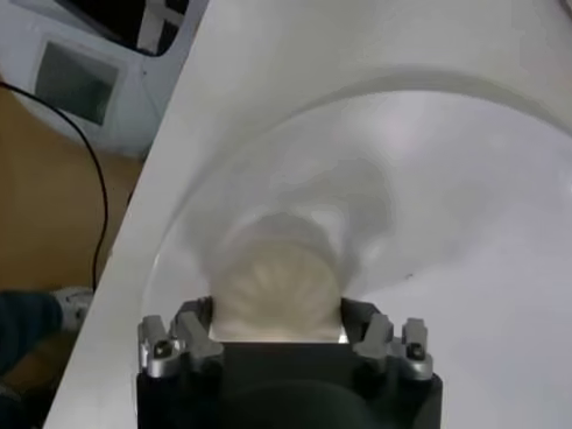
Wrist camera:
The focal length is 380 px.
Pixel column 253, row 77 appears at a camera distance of 0.249 m.
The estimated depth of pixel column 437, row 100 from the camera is 0.221 m.
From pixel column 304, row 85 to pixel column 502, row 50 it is 0.126 m.
